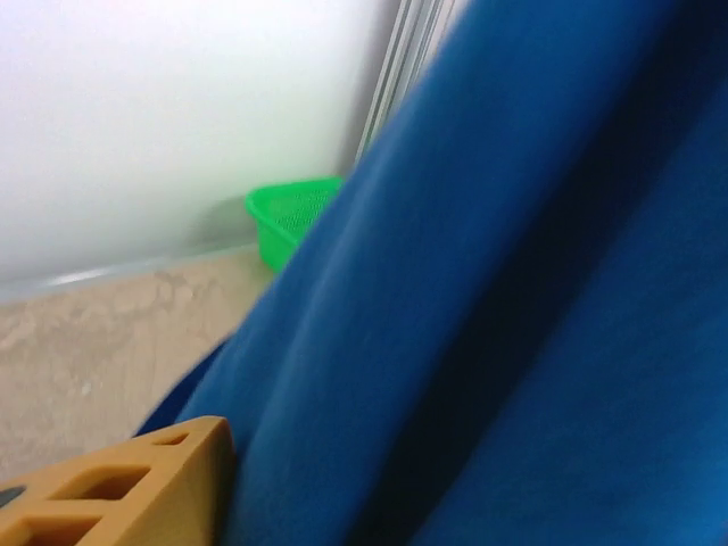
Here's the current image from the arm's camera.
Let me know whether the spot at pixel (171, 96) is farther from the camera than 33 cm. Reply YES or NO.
YES.
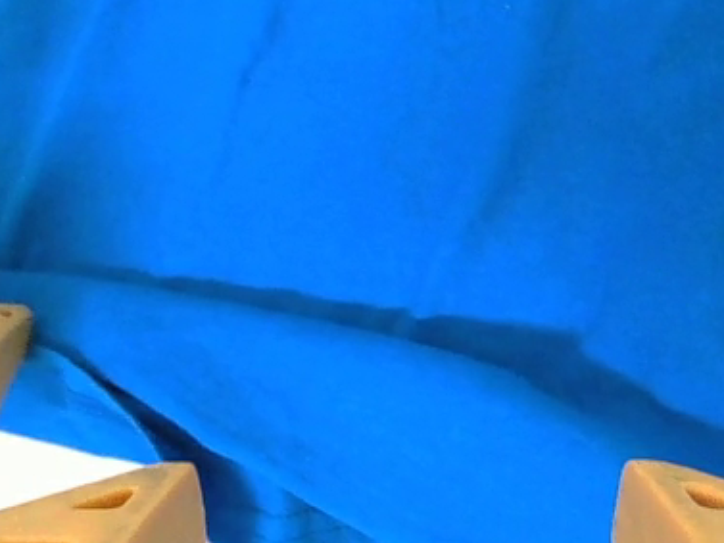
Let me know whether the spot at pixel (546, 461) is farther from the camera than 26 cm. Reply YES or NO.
NO.
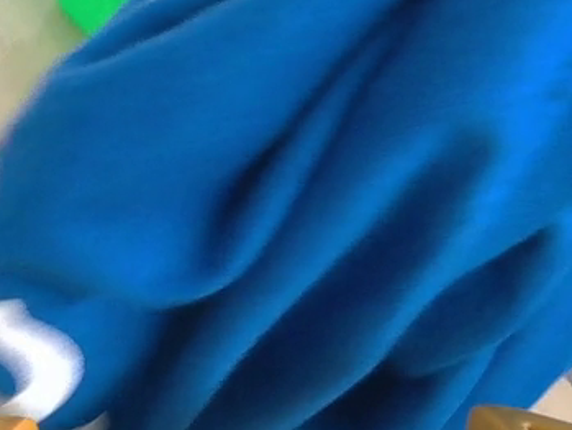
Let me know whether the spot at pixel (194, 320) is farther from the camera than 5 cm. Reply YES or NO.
YES.
